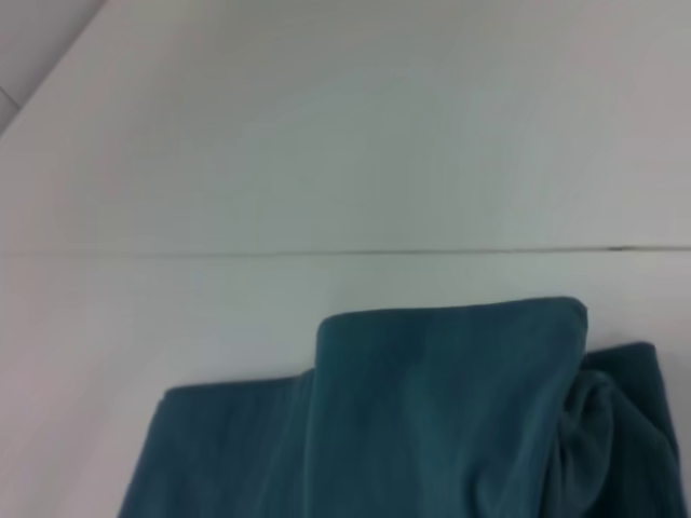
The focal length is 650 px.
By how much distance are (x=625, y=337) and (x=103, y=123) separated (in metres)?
0.555

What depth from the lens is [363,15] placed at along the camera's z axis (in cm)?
57.9

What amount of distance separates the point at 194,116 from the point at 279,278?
0.815 feet

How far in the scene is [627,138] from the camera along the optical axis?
1.199 ft

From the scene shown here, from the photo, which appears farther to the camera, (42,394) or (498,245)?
(42,394)

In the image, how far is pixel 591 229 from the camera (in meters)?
0.338

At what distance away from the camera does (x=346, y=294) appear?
382 millimetres

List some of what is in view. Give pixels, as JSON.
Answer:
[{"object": "shirt", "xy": [433, 411]}]

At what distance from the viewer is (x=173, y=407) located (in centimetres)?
34.7

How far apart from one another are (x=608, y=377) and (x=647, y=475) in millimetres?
41

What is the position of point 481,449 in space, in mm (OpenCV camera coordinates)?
(47, 69, 242)

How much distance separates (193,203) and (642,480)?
0.371m

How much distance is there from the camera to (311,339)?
372 millimetres

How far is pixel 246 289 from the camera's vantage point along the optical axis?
42.1cm

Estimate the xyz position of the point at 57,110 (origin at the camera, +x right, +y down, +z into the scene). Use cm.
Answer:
(-32.8, -16.9, 73.7)

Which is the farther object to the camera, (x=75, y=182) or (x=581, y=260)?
(x=75, y=182)

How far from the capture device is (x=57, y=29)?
82.3cm
